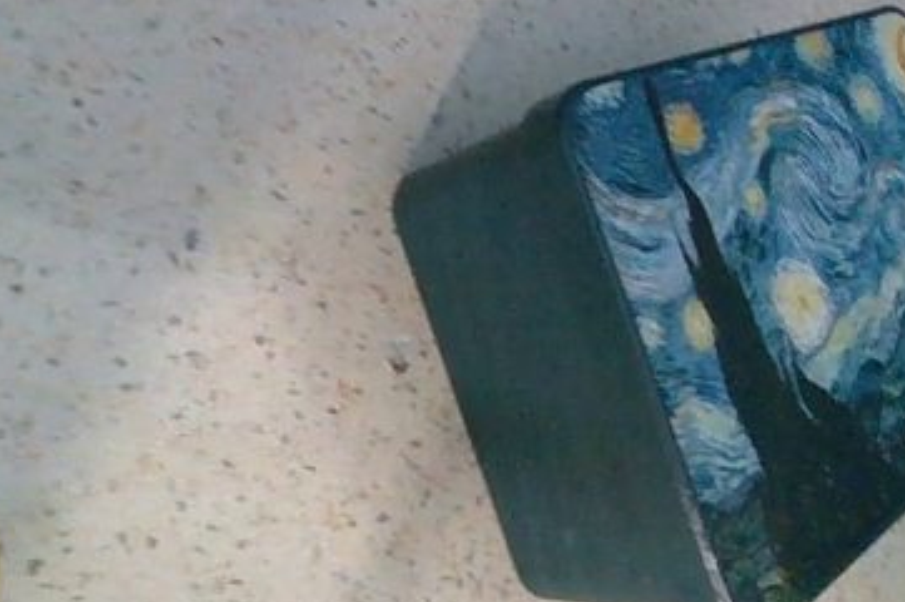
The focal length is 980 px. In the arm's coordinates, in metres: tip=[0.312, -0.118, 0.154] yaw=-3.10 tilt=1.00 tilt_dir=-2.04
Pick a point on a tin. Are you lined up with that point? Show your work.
Tin: at (780, 304)
Going straight down, the gripper lands at: (58, 530)
Gap right in the image ≈ 0.143 m
Gap up in the image ≈ 0.053 m
Image right, in the arm's axes = (cos(yaw), sin(yaw)) = (cos(-3.10), sin(-3.10)) = (-0.999, -0.042)
Image up, in the arm's axes = (-sin(yaw), cos(yaw)) = (0.042, -0.999)
Move = gap right * image right + gap up * image up = 0.143 * (-0.999, -0.042) + 0.053 * (0.042, -0.999) = (-0.141, -0.059) m
New position = tip + move = (0.312, -0.118) + (-0.141, -0.059) = (0.171, -0.177) m
Length of the move = sqrt((-0.141)^2 + (-0.059)^2) = 0.153 m
Lined up (within 0.02 m)? 0.153 >= 0.02, so no
